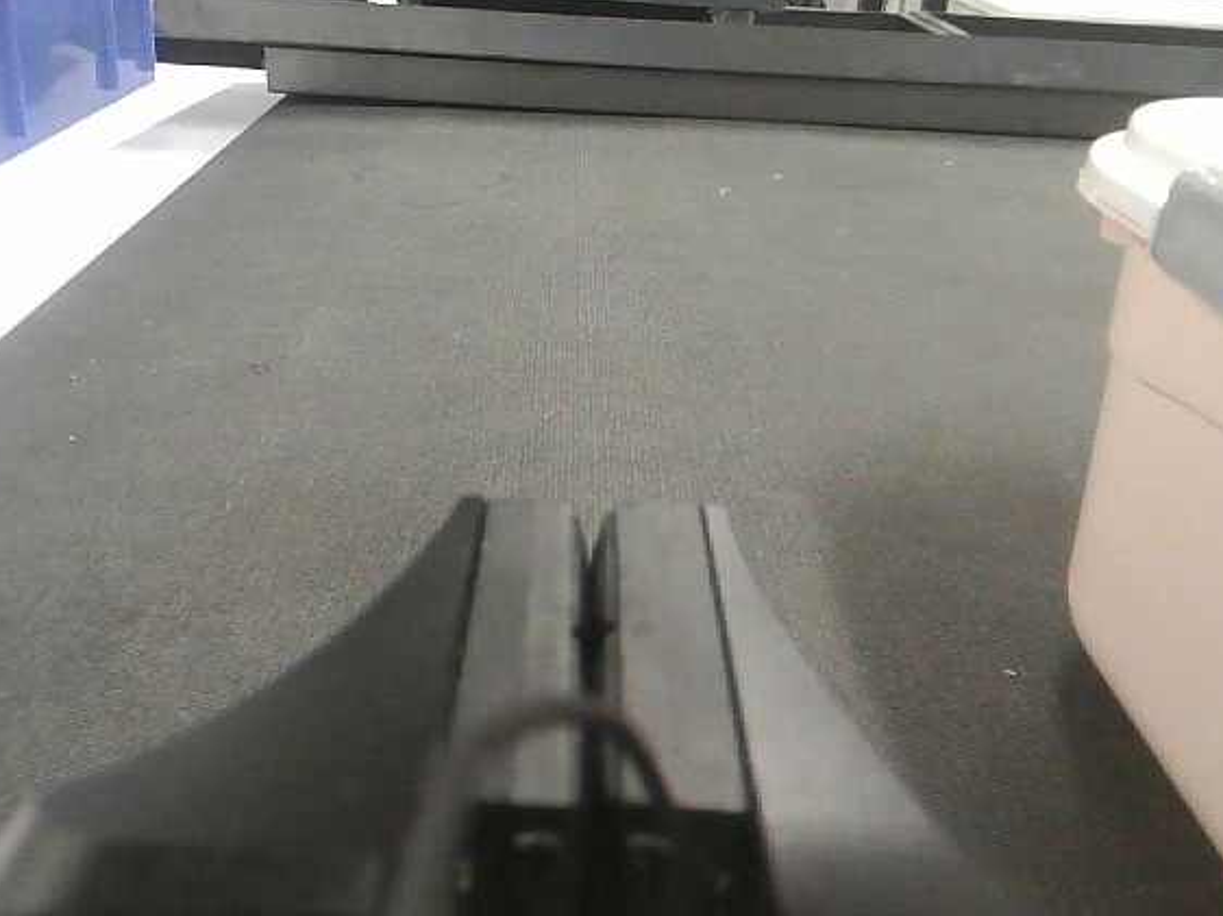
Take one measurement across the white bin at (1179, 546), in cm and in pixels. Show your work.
Actual span ~ 19.4 cm
Edge pixels: (1179, 101), (1179, 790)
Span in the image = 790 - 101 = 689 px
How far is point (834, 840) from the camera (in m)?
0.07
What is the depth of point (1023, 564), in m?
0.37
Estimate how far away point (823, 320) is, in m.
0.56
